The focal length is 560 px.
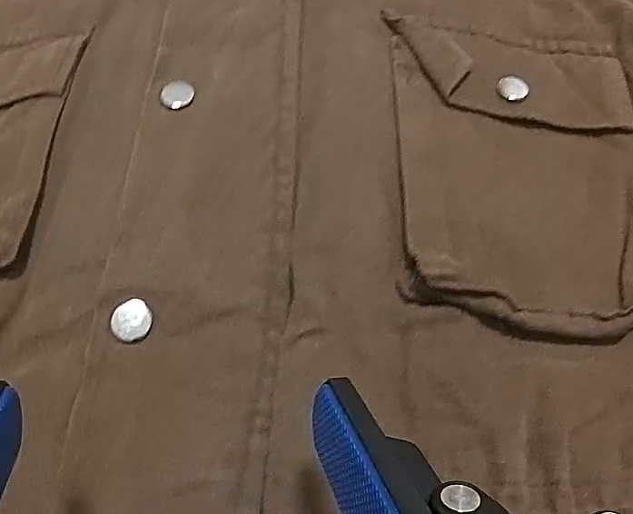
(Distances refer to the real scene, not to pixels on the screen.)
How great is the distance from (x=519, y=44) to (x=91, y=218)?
20.9 cm

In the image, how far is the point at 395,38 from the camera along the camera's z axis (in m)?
0.243

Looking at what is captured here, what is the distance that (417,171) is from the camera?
0.690 ft

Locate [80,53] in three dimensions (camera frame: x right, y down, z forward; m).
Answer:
(-0.112, -0.101, 0.242)

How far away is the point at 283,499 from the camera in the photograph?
0.160 metres

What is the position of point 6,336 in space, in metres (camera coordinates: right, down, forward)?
(-0.110, 0.030, 0.177)

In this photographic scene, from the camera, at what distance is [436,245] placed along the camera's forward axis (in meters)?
0.196

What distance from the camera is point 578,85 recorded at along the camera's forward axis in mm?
231

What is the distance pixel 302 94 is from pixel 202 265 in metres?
0.086

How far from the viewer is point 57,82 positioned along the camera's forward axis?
0.231 meters

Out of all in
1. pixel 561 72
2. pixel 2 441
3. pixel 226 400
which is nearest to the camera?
pixel 2 441

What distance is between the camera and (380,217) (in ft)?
0.663

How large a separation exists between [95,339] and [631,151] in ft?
0.764

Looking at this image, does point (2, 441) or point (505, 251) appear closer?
point (2, 441)

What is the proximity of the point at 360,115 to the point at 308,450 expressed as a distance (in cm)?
13.0

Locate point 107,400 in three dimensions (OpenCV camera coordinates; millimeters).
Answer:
(-66, 48, 168)

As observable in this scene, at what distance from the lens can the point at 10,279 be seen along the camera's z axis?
0.186 metres

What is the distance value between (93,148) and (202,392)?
0.115m

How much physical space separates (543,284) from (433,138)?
0.072 meters

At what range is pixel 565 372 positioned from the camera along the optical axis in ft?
0.586

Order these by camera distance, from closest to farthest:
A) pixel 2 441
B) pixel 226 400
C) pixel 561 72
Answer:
pixel 2 441
pixel 226 400
pixel 561 72

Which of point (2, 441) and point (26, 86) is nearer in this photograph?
point (2, 441)
